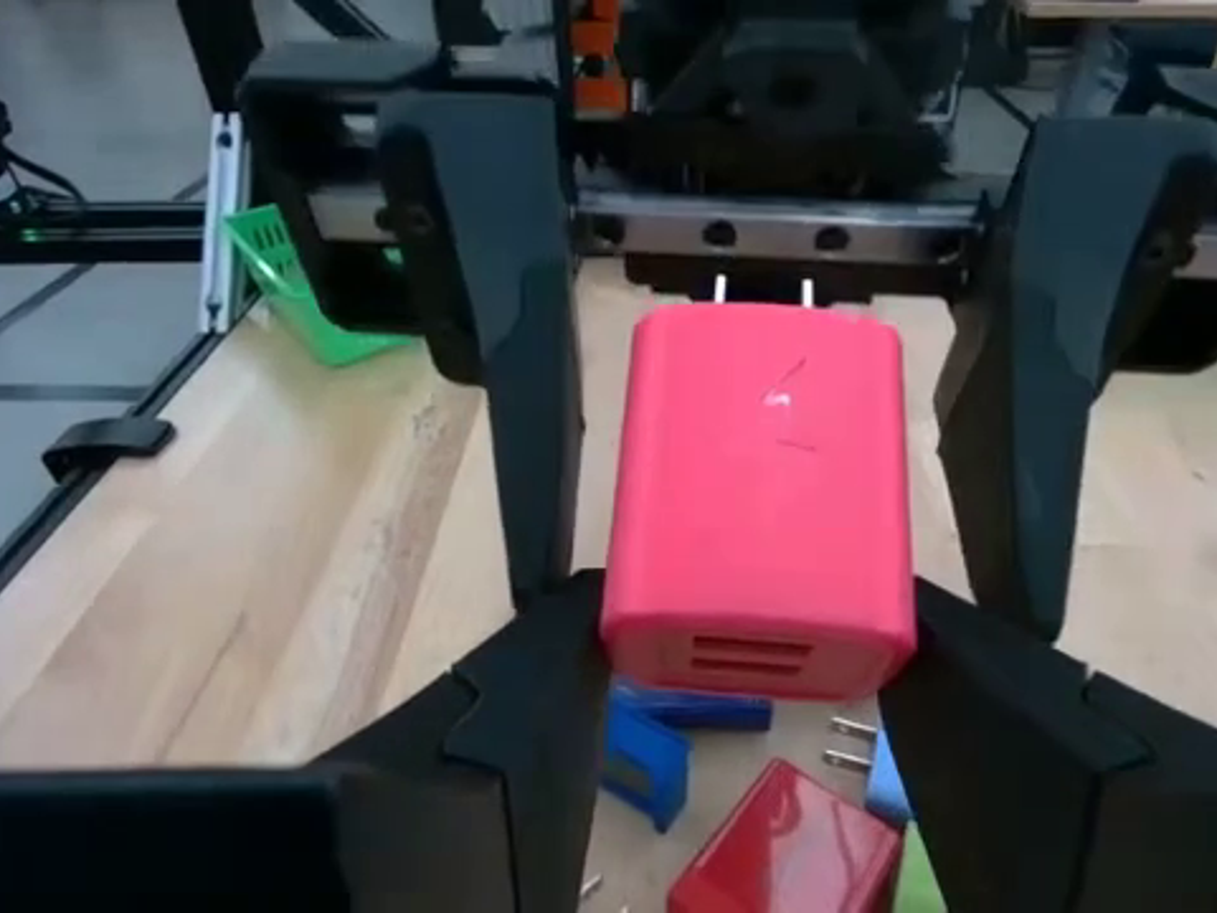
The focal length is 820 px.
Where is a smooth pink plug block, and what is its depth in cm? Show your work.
Position in the image: (759, 597)
Opposite edges: (616, 486), (906, 513)
Span in the image = sqrt((906 - 616)^2 + (513 - 486)^2) = 291 px
Real span: about 2.9 cm
Distance from the camera = focal length * real span / span in the image = 820 * 2.9 / 291 = 8.2 cm
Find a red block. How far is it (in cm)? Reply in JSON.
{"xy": [802, 853], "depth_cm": 23.0}
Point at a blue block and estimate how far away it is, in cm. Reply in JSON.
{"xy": [645, 749], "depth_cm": 25.1}
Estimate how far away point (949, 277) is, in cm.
14.7
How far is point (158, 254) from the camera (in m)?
0.617
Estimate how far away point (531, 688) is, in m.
0.071
